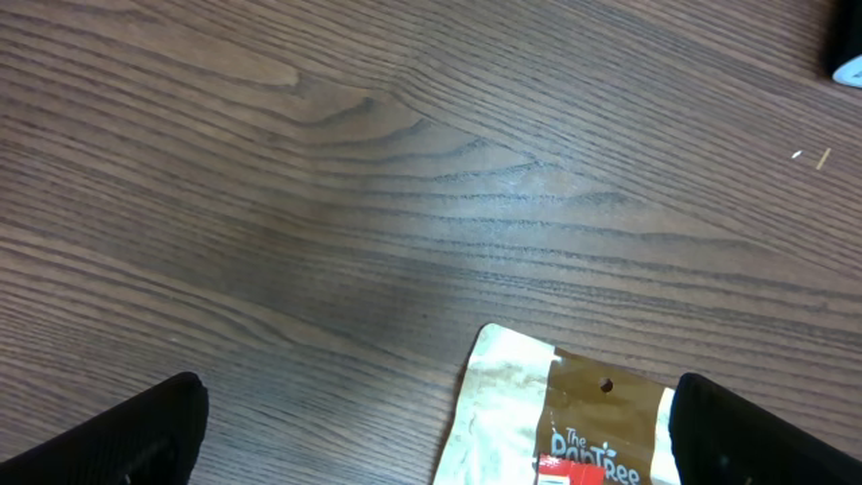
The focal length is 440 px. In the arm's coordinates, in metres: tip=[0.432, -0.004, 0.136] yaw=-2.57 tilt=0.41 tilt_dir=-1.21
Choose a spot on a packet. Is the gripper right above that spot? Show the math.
Packet: at (552, 404)
Spot straight below the gripper: (406, 290)
Offset right in the picture ≈ 0.079 m
Offset up in the picture ≈ -0.060 m
Picture right, in the arm's axes = (cos(yaw), sin(yaw)) = (cos(-2.57), sin(-2.57)) = (-0.841, -0.541)
Picture up, in the arm's axes = (-sin(yaw), cos(yaw)) = (0.541, -0.841)
Move = offset right · picture right + offset up · picture up = 0.079 · (-0.841, -0.541) + (-0.060) · (0.541, -0.841) = (-0.099, 0.008) m
Goal = tip + move = (0.432, -0.004) + (-0.099, 0.008) = (0.333, 0.004) m
Length of the move = √((-0.099)² + 0.008²) = 0.099 m
Lined up (within 0.02 m)? 0.099 ≥ 0.02, so no
